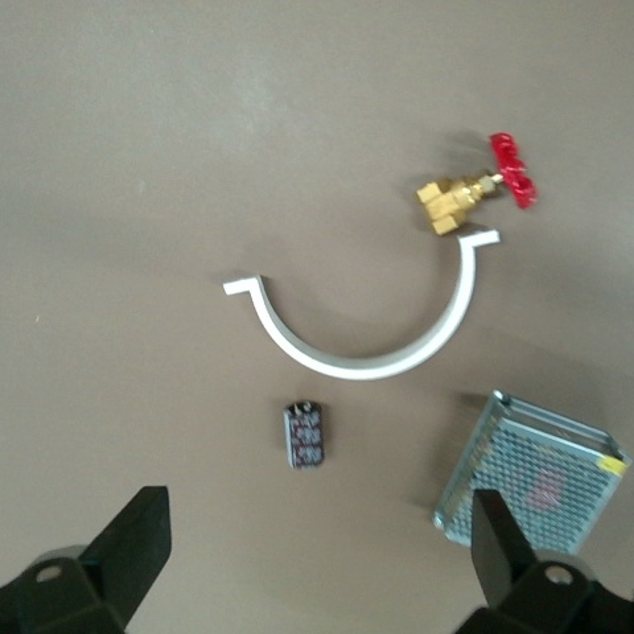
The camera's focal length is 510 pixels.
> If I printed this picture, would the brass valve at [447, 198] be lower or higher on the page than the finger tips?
higher
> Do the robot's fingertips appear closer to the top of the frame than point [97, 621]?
yes
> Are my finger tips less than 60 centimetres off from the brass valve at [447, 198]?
yes
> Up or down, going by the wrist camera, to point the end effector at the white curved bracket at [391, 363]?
up
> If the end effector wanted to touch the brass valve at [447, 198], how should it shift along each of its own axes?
right 7.3 centimetres, up 12.9 centimetres and forward 19.2 centimetres
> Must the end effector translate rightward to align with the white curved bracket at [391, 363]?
yes
